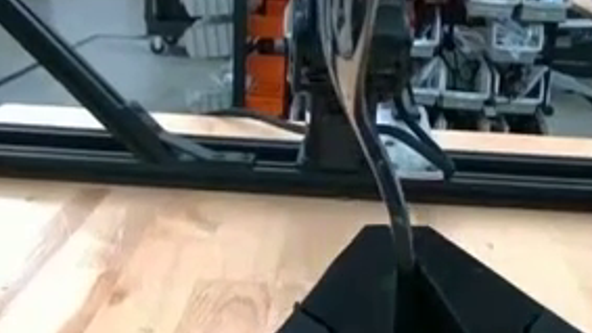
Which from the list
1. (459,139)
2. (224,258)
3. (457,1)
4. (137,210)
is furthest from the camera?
(457,1)

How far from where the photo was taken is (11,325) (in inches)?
14.49

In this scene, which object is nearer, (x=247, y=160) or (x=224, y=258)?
(x=224, y=258)

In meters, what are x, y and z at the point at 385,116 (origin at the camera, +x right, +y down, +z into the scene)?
(0.073, -0.041, 0.540)

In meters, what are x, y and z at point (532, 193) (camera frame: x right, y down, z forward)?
(0.183, 0.021, 0.516)

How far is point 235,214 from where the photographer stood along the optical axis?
496 mm

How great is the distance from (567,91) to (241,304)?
3.541 metres

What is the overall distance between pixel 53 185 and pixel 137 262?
0.470 feet

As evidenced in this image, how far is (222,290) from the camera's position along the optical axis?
15.96 inches

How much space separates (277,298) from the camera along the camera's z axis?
40.0 cm

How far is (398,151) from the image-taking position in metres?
0.545

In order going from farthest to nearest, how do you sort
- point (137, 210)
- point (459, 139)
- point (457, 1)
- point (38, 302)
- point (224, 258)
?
point (457, 1)
point (459, 139)
point (137, 210)
point (224, 258)
point (38, 302)

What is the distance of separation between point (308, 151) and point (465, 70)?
1.735 m

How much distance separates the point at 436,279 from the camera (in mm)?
83

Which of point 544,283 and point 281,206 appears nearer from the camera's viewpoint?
point 544,283

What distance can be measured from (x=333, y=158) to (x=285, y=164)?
0.135 ft

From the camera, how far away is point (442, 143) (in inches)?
24.81

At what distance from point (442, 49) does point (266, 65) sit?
687 mm

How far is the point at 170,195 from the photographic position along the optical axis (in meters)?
0.524

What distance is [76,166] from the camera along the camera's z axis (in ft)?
1.772

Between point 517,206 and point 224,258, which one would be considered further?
point 517,206

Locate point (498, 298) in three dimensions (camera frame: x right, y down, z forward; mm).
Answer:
(23, 15, 77)
